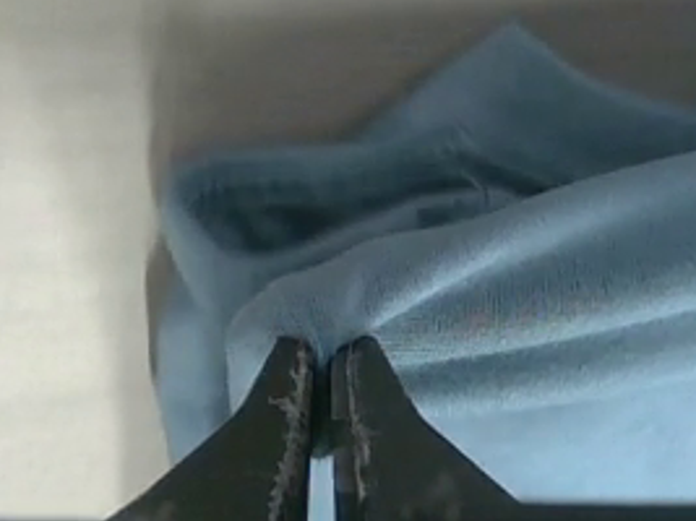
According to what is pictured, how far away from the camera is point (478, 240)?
0.16m

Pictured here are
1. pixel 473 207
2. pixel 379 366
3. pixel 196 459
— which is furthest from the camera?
pixel 473 207

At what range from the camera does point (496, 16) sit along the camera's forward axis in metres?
0.21

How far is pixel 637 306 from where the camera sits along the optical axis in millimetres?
182

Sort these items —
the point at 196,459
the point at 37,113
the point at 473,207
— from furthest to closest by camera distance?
the point at 473,207 → the point at 37,113 → the point at 196,459

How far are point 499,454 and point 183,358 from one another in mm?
73

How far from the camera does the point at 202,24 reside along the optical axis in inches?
7.34

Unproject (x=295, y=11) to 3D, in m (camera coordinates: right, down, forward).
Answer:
(-0.010, -0.047, 0.191)

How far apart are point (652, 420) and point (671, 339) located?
5.0cm

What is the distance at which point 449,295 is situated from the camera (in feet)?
0.55

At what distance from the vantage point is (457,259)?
0.16 meters

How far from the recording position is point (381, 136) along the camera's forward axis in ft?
0.69

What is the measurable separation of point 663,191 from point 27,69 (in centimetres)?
11.5

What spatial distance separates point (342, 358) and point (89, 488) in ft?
0.46

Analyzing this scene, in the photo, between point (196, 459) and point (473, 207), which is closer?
point (196, 459)

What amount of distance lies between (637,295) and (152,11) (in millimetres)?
100

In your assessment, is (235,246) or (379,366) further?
(235,246)

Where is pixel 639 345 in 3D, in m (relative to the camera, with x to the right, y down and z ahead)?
(0.058, 0.017, 0.203)

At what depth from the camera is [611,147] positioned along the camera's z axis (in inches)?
8.87

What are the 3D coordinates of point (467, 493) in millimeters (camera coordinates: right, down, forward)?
(10, 19, 84)

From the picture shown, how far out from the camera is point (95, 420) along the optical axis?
0.768 ft

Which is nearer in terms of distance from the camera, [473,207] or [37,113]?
[37,113]

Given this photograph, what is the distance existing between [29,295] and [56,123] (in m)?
0.04
